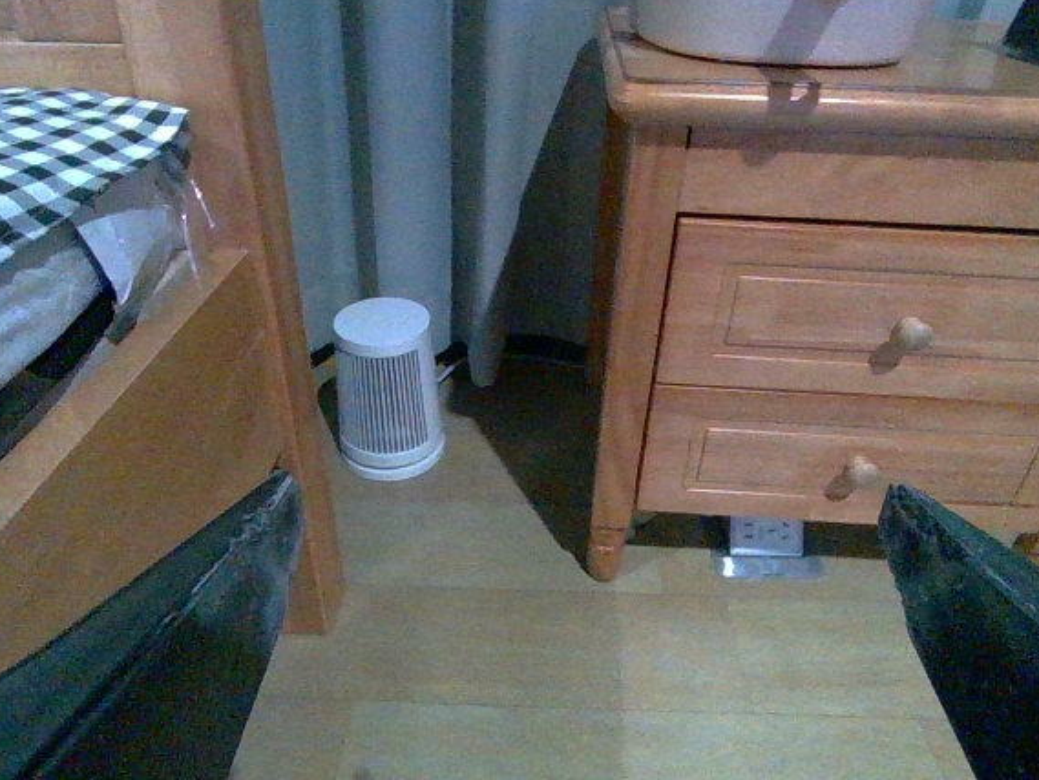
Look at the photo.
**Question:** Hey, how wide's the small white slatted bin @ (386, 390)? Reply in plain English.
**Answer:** roughly 12.0 cm

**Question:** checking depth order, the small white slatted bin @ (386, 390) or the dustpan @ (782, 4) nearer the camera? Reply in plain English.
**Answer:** The dustpan is in front.

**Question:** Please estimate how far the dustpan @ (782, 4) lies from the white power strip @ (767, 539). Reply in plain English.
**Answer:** ~54.0 cm

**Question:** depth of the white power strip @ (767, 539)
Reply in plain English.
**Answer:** Close to 79.5 cm.

